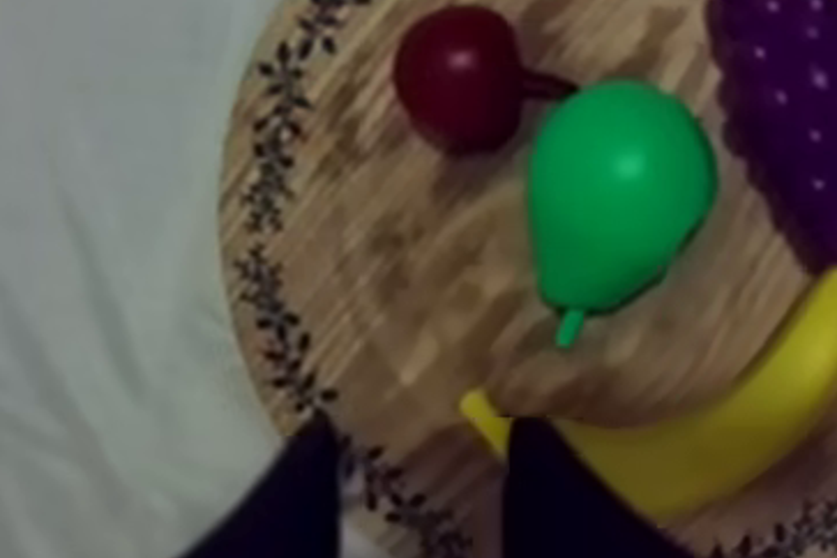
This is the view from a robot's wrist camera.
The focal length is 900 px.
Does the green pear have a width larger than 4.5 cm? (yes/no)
Yes
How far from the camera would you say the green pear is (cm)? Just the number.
27.6
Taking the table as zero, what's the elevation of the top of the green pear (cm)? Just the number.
6.2
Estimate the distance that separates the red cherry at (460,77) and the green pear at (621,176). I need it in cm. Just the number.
7.2
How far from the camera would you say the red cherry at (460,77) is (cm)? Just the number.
31.3
